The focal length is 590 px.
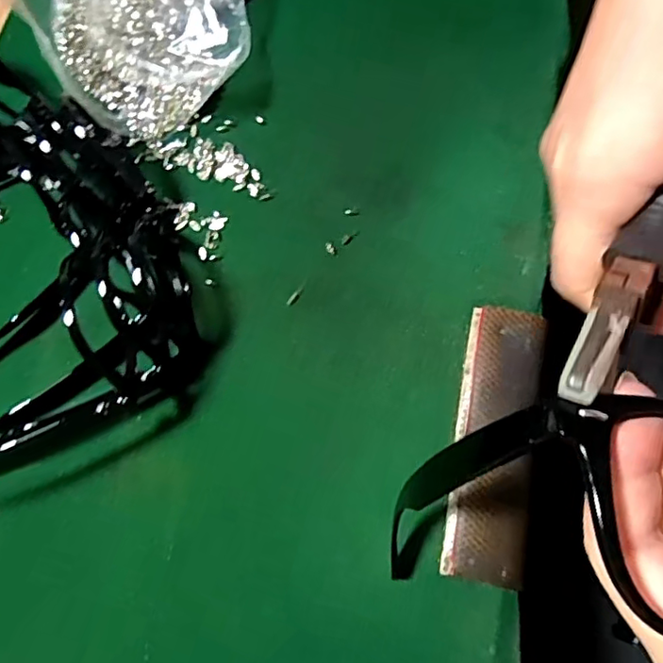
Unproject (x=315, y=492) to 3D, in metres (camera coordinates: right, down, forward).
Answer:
(-0.008, 0.072, 0.274)

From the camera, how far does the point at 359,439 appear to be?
0.28m

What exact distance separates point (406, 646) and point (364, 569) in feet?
0.11

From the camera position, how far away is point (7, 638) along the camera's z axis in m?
0.25

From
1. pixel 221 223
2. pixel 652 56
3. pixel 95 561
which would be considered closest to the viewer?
pixel 652 56

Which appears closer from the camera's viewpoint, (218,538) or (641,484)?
(641,484)

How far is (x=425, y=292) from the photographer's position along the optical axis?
290mm

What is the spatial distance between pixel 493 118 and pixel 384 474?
0.628 feet

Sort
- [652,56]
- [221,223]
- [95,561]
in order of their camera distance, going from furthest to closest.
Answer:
[221,223] → [95,561] → [652,56]

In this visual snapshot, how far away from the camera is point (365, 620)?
0.26 meters

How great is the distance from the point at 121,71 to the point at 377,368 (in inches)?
8.32

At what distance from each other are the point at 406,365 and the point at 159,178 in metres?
0.16

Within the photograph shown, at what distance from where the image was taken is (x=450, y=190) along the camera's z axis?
302mm

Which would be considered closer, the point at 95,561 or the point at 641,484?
the point at 641,484

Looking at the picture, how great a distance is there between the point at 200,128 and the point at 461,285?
15.9cm

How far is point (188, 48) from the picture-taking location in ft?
0.97

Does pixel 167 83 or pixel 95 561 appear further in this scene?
pixel 167 83

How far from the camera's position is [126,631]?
256 millimetres

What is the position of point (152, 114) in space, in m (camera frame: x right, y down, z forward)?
(-0.097, -0.117, 0.299)

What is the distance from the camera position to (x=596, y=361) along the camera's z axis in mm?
144

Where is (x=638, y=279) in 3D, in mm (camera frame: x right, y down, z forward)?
(77, -14, 155)

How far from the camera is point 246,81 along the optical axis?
0.30m

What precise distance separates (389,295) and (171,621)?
0.17 meters
